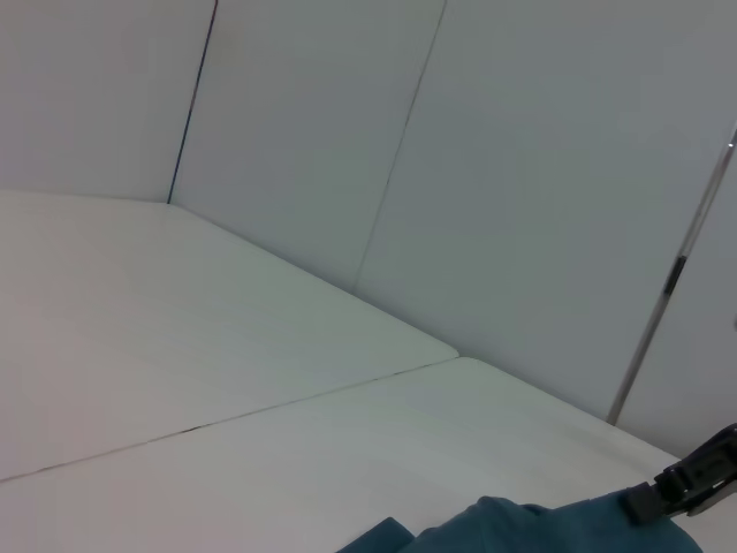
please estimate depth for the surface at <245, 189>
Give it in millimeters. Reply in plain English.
From the viewpoint of this photo, the surface at <245, 189> is 1081 mm away.

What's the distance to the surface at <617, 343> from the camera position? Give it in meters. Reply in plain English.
In camera coordinates, the surface at <617, 343> has a depth of 0.792 m.

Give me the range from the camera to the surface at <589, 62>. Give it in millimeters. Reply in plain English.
Seen from the camera, the surface at <589, 62> lies at a depth of 789 mm.

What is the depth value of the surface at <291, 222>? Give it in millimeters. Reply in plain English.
The estimated depth of the surface at <291, 222> from the camera is 1038 mm.

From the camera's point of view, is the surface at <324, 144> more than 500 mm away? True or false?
True

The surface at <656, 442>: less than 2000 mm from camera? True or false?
True

